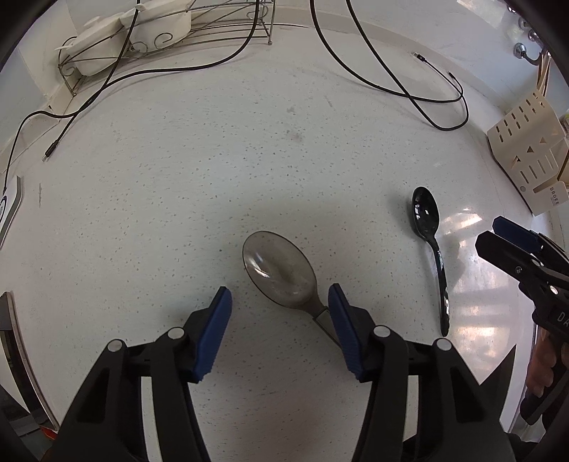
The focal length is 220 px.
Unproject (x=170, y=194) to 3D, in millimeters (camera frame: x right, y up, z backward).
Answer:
(-79, 31, -139)

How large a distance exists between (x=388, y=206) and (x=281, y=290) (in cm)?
10.6

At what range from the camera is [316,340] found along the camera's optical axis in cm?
12.7

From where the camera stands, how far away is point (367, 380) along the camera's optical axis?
0.207ft

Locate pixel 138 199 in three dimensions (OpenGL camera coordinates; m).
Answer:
(-0.106, 0.029, -0.135)

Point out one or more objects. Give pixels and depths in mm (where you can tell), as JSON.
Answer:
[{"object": "wire rack", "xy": [160, 39]}, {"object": "metal spoon", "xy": [279, 272], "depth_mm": 125}]

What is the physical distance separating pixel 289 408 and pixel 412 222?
0.168 m

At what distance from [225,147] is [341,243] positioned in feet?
0.364

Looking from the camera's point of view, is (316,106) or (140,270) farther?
(316,106)

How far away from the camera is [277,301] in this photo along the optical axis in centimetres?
12.5

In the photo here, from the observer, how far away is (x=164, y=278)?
12.5 cm

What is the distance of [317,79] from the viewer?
0.620ft

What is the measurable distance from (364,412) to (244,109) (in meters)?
0.263

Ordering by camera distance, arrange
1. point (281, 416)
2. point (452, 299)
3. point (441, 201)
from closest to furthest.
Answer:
1. point (281, 416)
2. point (452, 299)
3. point (441, 201)

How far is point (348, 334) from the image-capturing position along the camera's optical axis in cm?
8.3

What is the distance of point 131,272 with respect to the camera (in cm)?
12.2

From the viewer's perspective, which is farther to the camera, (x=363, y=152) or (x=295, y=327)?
(x=363, y=152)

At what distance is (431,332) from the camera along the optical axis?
5.33 inches
